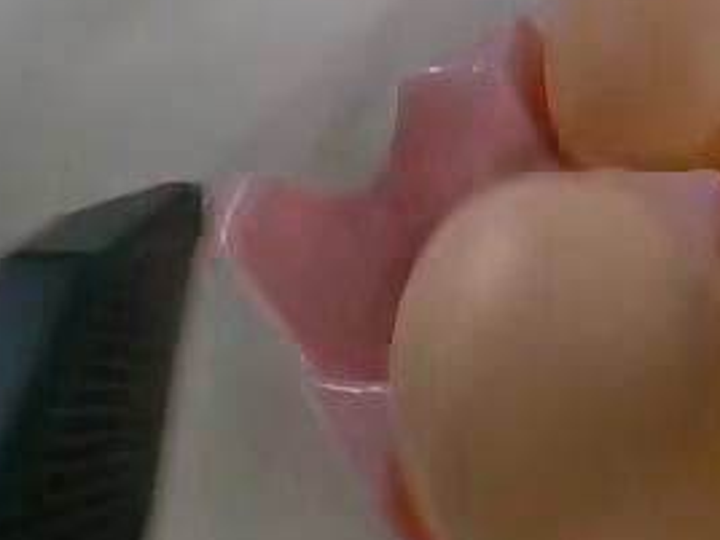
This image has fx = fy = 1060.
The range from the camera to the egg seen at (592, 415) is 0.100 metres.
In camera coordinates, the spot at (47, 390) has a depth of 0.067 metres.
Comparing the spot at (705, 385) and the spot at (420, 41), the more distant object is the spot at (420, 41).
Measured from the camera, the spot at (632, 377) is 0.100 metres away.
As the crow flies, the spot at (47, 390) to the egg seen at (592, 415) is 0.053 metres.
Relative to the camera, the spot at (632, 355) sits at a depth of 0.101 metres.
